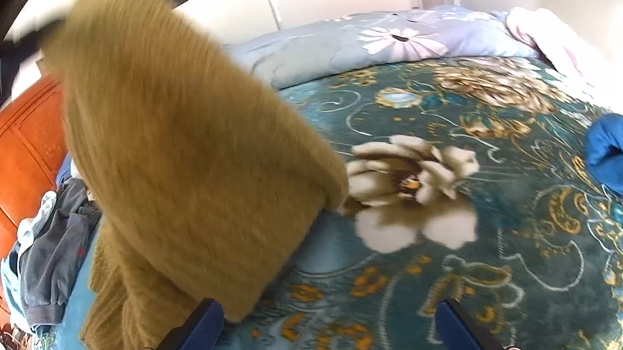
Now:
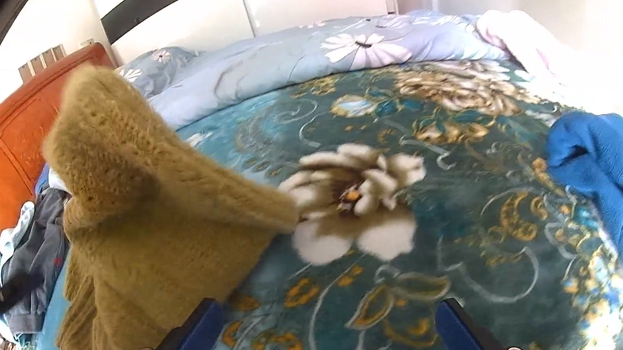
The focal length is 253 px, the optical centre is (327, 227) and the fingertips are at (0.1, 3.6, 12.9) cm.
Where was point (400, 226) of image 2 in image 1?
[462, 216]
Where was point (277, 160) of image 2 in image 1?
[328, 148]
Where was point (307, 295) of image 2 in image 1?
[375, 284]
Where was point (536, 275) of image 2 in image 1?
[582, 267]
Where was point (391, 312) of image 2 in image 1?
[460, 300]
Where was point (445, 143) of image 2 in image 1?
[493, 138]
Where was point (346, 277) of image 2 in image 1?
[414, 266]
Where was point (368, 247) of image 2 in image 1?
[433, 236]
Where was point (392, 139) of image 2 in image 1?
[442, 133]
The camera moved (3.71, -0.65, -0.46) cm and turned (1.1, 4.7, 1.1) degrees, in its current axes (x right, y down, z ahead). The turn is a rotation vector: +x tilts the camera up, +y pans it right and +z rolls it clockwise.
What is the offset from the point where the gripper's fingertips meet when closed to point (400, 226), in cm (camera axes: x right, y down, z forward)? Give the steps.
In image 1: (462, 216)
Lens distortion: too large to triangulate
Estimated depth: about 20.8 cm
Right of the camera: about 6.2 cm
Down from the camera: about -0.1 cm
Offset = (right, down, depth) - fingertips = (6.2, -0.1, 20.8) - (0.1, 3.6, 12.9) = (6.1, -3.7, 7.9) cm
Between the fingers? no
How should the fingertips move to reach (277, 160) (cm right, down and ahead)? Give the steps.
In image 1: (328, 148)
Lens distortion: small
Without the rotation = (328, 148) rotated by (-1.1, -4.7, -1.1) degrees = (306, 153)
Parallax in x = 306 - 277 = 29 px
Pixels from centre = 306 - 327 = -21 px
Depth = (focal length * move right - pixels from centre * move ahead) / parallax = (253 * 3.71 - (-21) * (-0.46)) / 29 = (938.63 - 9.66) / 29 = 928.97 / 29 = 32.0 cm
Right of the camera: about -6.6 cm
Down from the camera: about -8.9 cm
Offset = (right, down, depth) - fingertips = (-6.6, -8.9, 32.0) - (0.1, 3.6, 12.9) = (-6.7, -12.5, 19.1) cm
Between the fingers? no
